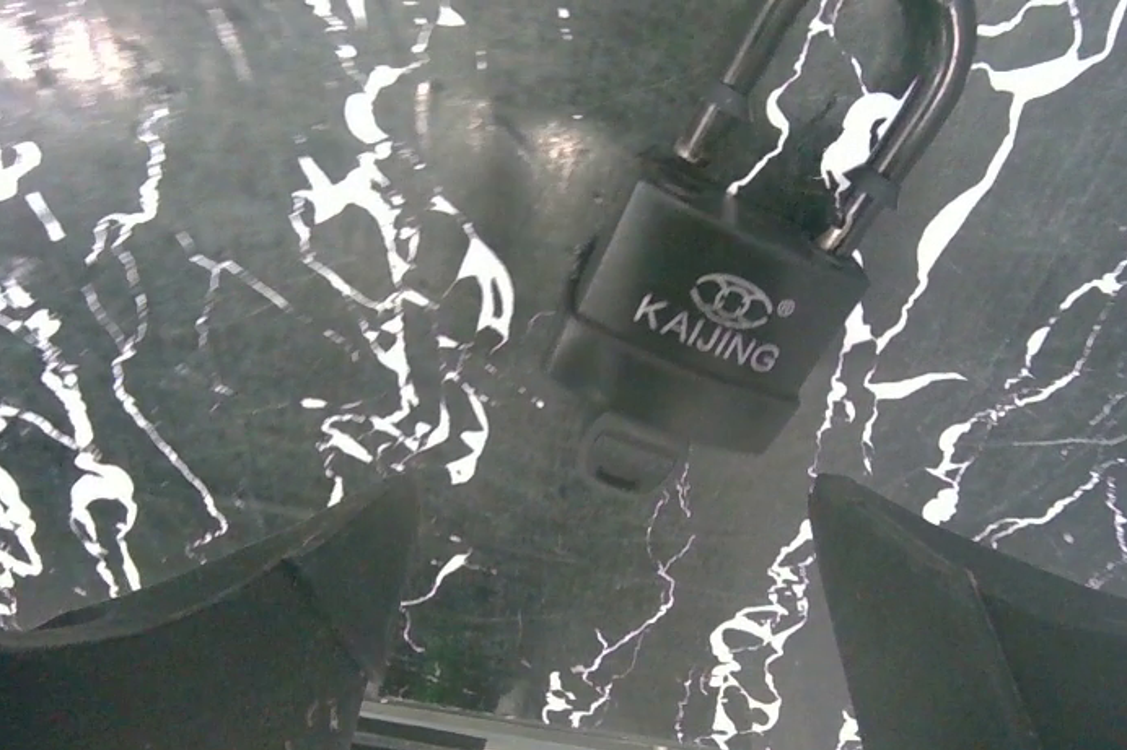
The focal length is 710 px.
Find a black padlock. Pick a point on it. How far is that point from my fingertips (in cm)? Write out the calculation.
Where the fingertips would meet: at (614, 488), depth ≈ 14.9 cm
Black padlock: at (710, 296), depth ≈ 13.9 cm
Ahead = object depth - fingertip depth = 13.9 - 14.9 = -1.0 cm
Right of the fingertips ≈ 1.9 cm
Down from the fingertips ≈ -3.9 cm
Total distance = √(ahead² + right² + down²) = √((-1.0)² + 1.9² + (-3.9)²) = 4.5 cm
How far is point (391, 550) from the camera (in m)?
0.132
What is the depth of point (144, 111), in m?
0.150
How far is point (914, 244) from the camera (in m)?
0.157
